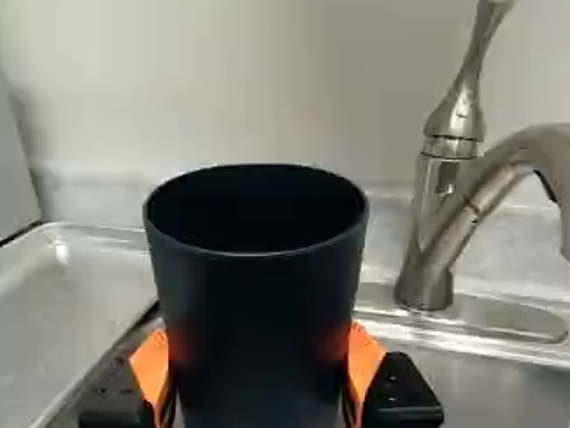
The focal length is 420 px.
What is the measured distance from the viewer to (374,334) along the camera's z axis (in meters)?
0.390

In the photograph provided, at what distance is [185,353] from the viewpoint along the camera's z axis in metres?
0.118

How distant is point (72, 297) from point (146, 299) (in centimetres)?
8.6

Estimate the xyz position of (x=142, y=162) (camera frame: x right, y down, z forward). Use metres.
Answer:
(-0.181, -0.065, 0.532)

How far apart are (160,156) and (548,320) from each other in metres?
0.458

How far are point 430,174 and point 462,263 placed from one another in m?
0.163

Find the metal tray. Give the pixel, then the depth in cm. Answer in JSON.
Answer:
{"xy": [11, 335], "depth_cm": 37.2}

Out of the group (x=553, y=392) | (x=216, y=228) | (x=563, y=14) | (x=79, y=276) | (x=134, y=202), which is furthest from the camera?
(x=134, y=202)

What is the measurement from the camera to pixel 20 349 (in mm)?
353

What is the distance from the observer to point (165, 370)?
0.152 metres

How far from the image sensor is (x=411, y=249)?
0.394m

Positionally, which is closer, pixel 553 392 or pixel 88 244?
pixel 553 392

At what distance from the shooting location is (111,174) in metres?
0.538

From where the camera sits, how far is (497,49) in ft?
1.410

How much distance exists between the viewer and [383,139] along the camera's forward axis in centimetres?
47.6

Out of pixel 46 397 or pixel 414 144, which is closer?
pixel 46 397

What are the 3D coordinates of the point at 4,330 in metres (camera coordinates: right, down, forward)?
(-0.274, 0.113, 0.379)

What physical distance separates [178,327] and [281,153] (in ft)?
1.319
